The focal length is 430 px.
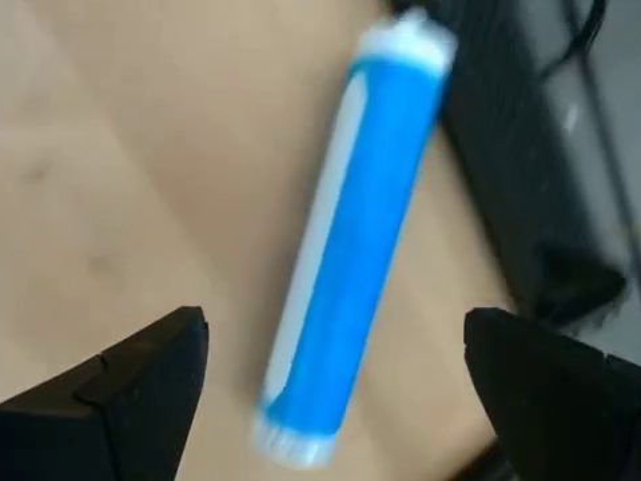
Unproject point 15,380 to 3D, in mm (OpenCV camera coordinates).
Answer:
(-142, 65, 189)

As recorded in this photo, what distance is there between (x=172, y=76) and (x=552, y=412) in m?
0.19

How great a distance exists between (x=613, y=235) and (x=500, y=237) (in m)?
0.13

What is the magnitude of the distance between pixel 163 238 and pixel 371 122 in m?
0.11

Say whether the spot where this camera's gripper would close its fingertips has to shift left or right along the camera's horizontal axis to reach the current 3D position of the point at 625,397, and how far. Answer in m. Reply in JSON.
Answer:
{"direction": "right", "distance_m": 0.039}

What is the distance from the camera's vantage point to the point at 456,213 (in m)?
0.27

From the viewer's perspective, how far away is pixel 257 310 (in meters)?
0.23

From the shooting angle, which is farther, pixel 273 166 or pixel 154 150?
pixel 273 166

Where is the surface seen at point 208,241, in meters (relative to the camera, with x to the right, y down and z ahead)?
(-0.056, 0.000, 0.212)

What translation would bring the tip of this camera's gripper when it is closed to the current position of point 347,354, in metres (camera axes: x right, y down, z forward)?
(0.009, 0.035, 0.095)

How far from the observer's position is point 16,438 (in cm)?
4.0

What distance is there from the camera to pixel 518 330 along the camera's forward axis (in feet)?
0.28

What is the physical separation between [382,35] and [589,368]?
0.555ft

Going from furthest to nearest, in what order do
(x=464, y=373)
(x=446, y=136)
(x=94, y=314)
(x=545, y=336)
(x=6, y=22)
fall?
(x=464, y=373), (x=446, y=136), (x=94, y=314), (x=6, y=22), (x=545, y=336)

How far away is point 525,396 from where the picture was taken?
0.269 ft

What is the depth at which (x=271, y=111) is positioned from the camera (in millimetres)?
212

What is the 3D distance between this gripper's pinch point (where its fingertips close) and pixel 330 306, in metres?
0.09

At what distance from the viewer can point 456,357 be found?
29.1 centimetres

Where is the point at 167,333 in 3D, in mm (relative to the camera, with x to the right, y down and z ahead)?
(-30, 18, 81)

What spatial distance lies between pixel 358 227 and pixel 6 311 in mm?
163

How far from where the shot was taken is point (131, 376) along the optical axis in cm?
6.4

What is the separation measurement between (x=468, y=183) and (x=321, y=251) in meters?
0.12

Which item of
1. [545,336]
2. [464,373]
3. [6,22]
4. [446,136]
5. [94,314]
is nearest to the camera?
[545,336]

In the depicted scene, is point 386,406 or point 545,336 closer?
point 545,336

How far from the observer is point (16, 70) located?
0.549 feet

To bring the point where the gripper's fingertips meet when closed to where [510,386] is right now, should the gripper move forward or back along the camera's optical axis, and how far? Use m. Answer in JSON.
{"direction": "back", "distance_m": 0.023}

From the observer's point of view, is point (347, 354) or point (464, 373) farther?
point (464, 373)
